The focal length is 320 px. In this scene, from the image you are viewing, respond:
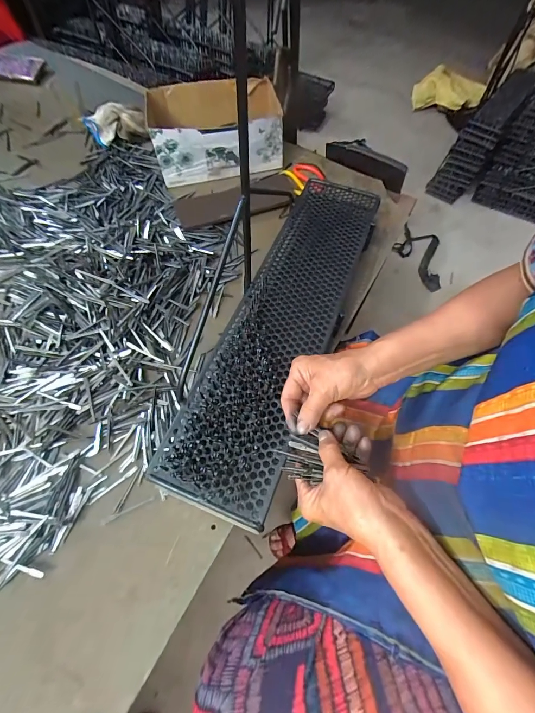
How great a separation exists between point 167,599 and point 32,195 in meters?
0.837

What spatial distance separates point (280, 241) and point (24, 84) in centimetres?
101.4

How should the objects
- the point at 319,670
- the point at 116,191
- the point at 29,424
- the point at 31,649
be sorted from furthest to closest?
the point at 116,191 > the point at 29,424 > the point at 31,649 > the point at 319,670

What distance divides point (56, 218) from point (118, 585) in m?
0.685

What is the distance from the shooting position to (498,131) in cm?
122.3

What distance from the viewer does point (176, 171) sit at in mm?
728

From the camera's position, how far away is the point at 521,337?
246 millimetres

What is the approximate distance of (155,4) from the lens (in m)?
1.384

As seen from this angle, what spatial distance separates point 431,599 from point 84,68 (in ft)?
5.097

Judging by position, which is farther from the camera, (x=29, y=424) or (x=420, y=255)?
(x=420, y=255)

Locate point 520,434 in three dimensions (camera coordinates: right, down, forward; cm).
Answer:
(16.8, 5.2, 21.3)

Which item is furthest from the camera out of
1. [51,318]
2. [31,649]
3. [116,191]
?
[116,191]

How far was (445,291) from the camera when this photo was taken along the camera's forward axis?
4.322 ft

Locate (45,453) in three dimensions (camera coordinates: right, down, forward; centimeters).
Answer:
(-30.0, 13.2, 43.3)

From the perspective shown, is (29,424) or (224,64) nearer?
(29,424)

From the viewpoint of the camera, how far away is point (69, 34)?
1.393 meters

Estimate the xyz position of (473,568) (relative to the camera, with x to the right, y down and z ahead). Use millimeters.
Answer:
(173, 178, 269)

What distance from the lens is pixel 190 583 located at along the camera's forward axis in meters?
0.374

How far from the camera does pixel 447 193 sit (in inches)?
58.69

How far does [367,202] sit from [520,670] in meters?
0.634

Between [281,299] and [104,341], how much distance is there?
0.941 ft

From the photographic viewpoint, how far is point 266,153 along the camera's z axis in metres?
0.727

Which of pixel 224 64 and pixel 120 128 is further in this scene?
pixel 224 64
